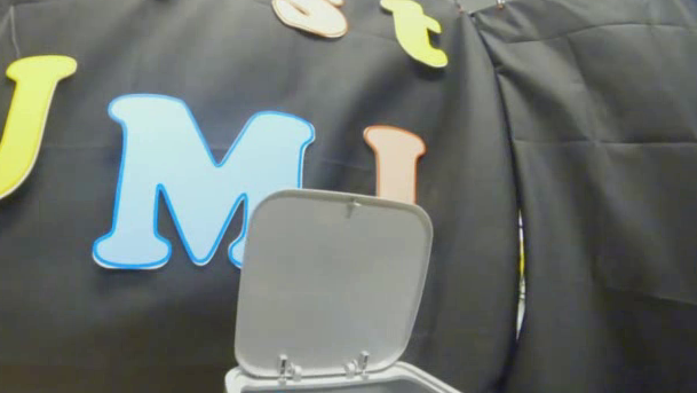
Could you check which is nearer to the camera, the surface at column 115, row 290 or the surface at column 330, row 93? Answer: Weighing the surface at column 115, row 290 against the surface at column 330, row 93 for camera distance, the nearer is the surface at column 115, row 290.
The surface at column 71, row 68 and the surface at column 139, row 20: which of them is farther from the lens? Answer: Of the pair the surface at column 71, row 68 and the surface at column 139, row 20, the one farther out is the surface at column 139, row 20.
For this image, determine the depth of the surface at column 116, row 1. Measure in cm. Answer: The depth of the surface at column 116, row 1 is 54.1 cm.
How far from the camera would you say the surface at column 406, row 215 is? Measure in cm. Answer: The depth at the surface at column 406, row 215 is 41.6 cm.
